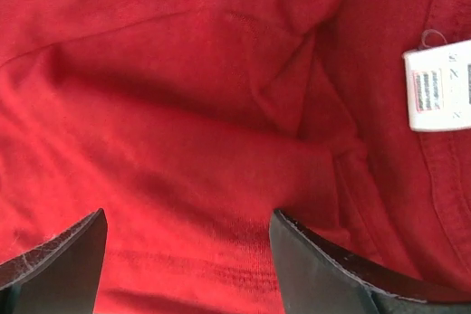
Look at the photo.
the white label at (446, 89) lateral displacement relative to the gripper: 3.2 inches right
the cloth at (176, 116) lateral displacement relative to the gripper: 0.2 inches left
approach-axis distance from fingertips to the cloth at (176, 116): 1.2 inches
axial distance tip to the white label at (446, 89): 0.3 inches
